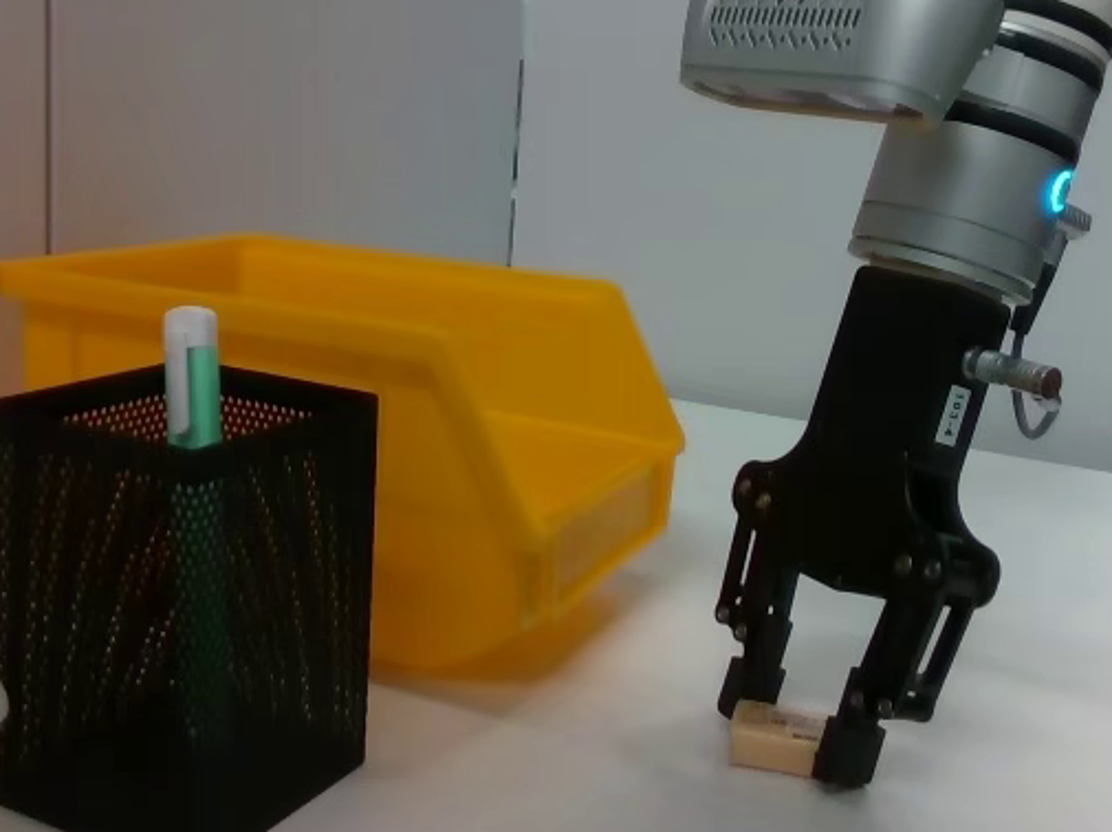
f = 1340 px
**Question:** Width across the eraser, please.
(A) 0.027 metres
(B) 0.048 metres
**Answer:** (A)

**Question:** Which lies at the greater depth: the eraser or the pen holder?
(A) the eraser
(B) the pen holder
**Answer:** (A)

